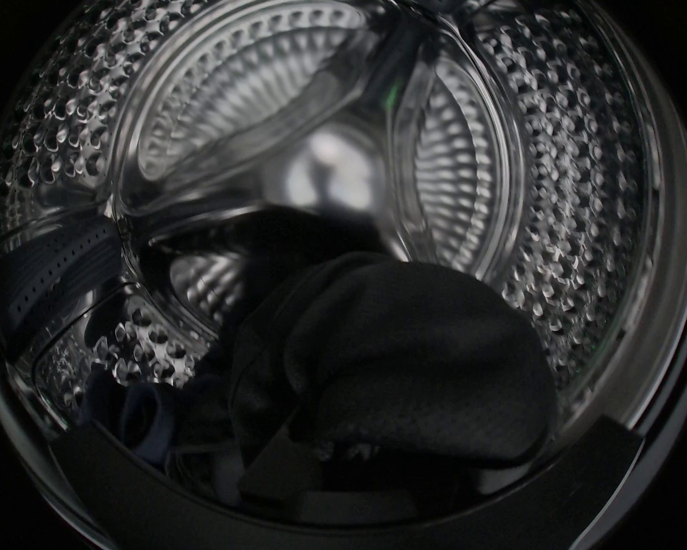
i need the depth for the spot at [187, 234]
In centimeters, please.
14.5 cm
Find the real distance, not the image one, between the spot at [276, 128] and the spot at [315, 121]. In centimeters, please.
2.9 cm
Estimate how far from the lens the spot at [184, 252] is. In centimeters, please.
15.6 cm
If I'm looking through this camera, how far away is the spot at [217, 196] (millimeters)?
134 mm
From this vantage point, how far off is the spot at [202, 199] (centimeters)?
13.3 cm
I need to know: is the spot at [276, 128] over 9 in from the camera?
nope
